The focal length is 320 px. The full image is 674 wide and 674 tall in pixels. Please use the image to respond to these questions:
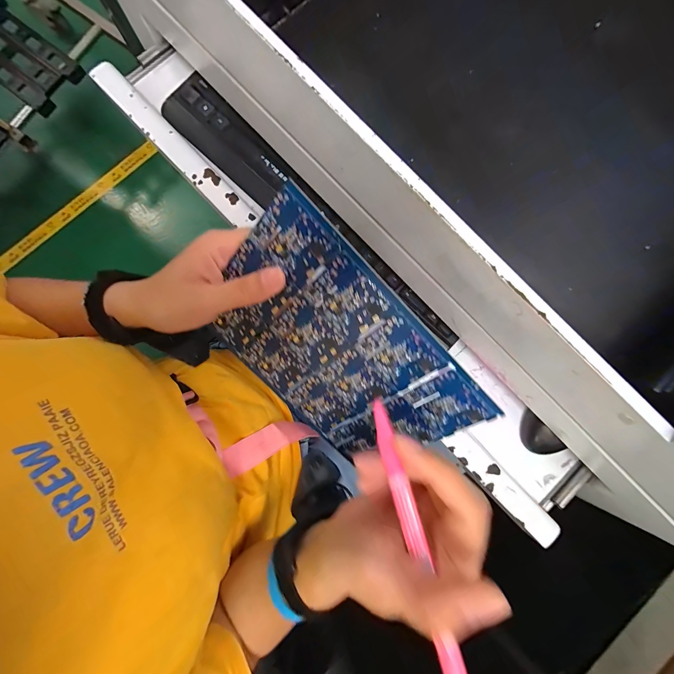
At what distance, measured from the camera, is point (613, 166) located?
425 millimetres

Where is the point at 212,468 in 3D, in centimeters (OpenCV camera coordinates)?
(-10.3, 10.9, 26.8)

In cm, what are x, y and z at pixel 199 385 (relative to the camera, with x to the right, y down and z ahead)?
(-15.9, 5.6, 37.1)

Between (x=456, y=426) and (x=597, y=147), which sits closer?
(x=456, y=426)

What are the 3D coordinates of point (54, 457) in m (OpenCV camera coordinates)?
(-0.151, 0.064, 0.172)

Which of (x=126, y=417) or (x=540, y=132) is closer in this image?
(x=126, y=417)

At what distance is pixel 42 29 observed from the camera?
3.628ft

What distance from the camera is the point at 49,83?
2.843 feet

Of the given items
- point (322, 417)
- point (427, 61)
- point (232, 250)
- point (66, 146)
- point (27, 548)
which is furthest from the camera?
point (66, 146)

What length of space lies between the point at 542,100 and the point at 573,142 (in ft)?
0.234

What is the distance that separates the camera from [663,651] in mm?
273

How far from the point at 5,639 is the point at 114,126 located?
140.9cm

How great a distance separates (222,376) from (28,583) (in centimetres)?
25.3

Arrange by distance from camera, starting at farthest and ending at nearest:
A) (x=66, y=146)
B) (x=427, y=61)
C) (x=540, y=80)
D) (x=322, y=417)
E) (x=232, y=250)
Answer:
(x=66, y=146)
(x=540, y=80)
(x=427, y=61)
(x=322, y=417)
(x=232, y=250)

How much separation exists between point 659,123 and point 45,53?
132.7cm

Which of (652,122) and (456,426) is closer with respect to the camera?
(456,426)

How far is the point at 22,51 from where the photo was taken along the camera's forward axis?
0.849 meters

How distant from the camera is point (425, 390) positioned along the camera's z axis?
21.5 cm

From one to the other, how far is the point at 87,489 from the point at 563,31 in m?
0.594

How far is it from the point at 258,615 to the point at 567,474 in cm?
35.5

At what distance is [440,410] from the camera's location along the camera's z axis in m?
0.219

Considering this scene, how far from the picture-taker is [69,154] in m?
1.108

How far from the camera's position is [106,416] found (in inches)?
8.13
